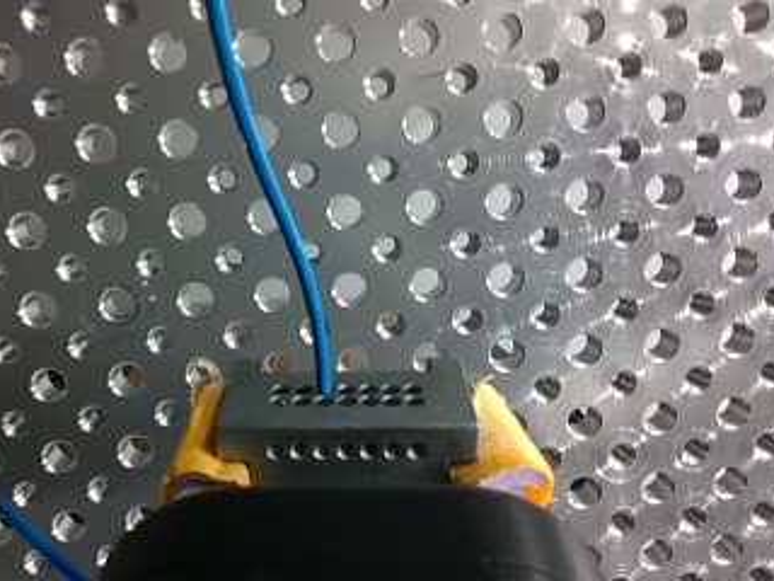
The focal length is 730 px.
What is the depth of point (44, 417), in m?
0.19
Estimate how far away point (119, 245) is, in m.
0.18
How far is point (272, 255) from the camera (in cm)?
18.6
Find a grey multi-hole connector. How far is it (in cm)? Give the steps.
Pixel: (378, 434)
Endpoints: (218, 424), (474, 421)
Size in the image = sqrt((474 - 218)^2 + (424 - 421)^2) = 256 px
Actual size ≈ 3.9 cm
Distance = focal length * actual size / size in the image = 730 * 3.9 / 256 = 11.1 cm
